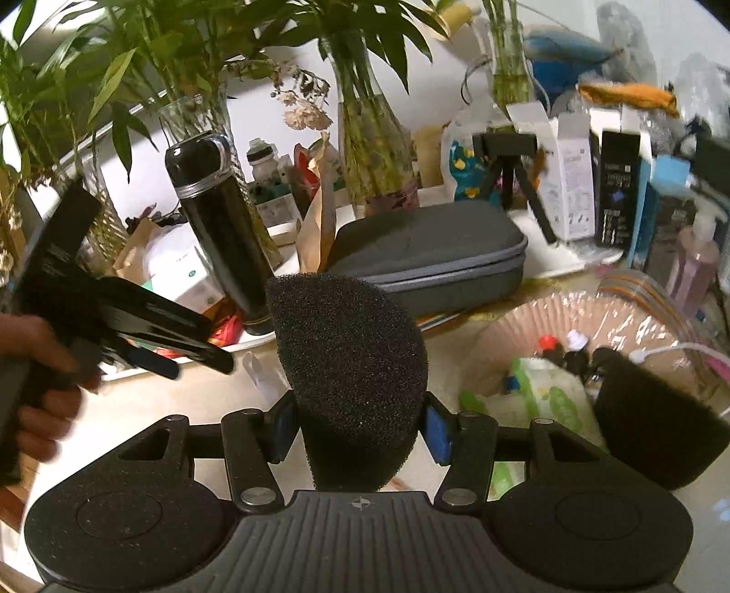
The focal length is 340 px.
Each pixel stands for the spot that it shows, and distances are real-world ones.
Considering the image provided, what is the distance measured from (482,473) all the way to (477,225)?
30.8 cm

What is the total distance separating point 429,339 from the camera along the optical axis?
1.131 feet

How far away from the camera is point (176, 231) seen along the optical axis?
20.57 inches

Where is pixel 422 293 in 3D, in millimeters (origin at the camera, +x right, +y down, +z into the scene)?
(58, -21, 312)

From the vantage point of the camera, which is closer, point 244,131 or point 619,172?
point 619,172

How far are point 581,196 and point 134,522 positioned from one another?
0.470m

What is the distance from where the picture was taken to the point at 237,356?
1.275ft

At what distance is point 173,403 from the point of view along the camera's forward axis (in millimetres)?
354

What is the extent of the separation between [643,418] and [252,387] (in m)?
0.359

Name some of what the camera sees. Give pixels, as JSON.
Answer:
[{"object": "clear plastic bag", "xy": [548, 319]}]

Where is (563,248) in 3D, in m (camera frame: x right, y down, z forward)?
(0.271, -0.091, 0.394)

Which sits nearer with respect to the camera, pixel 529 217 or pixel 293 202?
pixel 529 217

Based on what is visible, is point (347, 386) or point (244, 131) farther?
point (244, 131)

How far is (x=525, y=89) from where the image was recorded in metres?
0.389

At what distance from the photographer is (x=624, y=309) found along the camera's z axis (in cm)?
25.1

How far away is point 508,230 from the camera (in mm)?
305

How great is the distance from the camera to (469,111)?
44.9 centimetres

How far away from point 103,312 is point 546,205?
478 millimetres
